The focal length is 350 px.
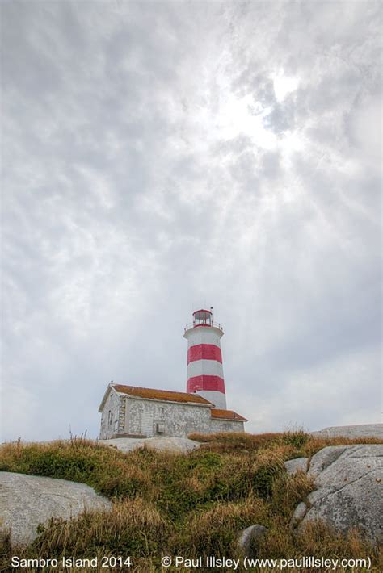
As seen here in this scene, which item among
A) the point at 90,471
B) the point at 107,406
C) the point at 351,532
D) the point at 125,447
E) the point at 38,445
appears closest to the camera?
the point at 351,532

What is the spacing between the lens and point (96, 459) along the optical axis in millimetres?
9812

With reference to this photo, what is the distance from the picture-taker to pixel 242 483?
859cm

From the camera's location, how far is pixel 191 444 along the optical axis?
16.1 m

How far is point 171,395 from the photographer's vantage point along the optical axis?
2795 cm

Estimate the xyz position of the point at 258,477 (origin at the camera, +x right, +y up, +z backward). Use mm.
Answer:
(1673, -4740, -8766)

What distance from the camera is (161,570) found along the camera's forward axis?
496 cm

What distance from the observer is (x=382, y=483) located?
6.70 meters

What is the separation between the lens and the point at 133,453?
12.1 m

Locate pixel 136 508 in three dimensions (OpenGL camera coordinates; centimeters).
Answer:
(-109, -438, -695)

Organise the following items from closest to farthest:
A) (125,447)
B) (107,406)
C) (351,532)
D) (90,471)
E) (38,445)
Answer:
(351,532)
(90,471)
(38,445)
(125,447)
(107,406)

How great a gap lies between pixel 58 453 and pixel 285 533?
6.11m

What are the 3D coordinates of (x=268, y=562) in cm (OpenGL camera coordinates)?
(117, -418, -534)

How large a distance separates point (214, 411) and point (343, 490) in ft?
77.2

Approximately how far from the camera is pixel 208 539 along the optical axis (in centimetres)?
606

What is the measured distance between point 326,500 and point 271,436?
1046 cm

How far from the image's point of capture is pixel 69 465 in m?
9.15

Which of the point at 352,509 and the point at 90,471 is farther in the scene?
the point at 90,471

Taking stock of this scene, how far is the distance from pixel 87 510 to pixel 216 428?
22.9m

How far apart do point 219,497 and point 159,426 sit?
18.2 metres

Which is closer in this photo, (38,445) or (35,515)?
(35,515)

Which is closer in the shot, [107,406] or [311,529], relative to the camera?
[311,529]

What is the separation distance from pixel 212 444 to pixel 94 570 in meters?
10.2
